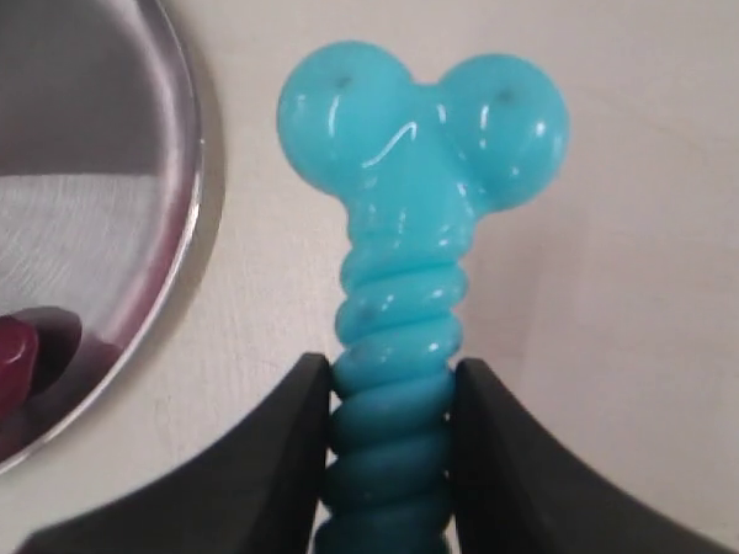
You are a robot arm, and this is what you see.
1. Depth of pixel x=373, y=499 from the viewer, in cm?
Its depth is about 10.6 cm.
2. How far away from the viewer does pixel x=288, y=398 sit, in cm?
It's about 9.6 cm away.
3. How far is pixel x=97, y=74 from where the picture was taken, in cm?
26.4 cm or so.
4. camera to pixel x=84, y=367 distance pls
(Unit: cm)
Maybe 24.4 cm.
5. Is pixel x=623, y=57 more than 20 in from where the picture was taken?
No
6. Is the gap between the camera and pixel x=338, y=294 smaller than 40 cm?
Yes
